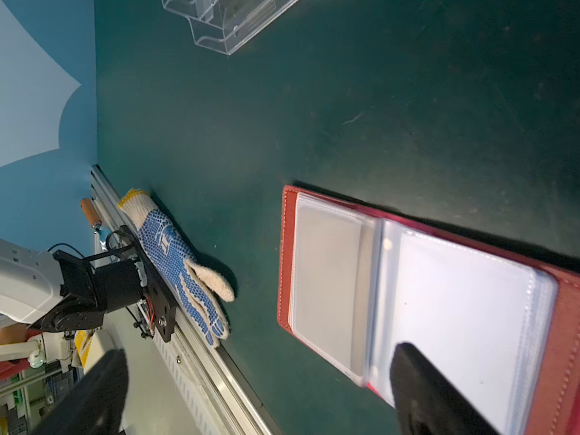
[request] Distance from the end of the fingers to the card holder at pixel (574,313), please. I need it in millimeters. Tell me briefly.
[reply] Measured at the fingertips, my distance to the card holder at pixel (574,313) is 119 mm.
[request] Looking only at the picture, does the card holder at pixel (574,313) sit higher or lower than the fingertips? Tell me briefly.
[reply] In the picture, the card holder at pixel (574,313) appears higher than the fingertips.
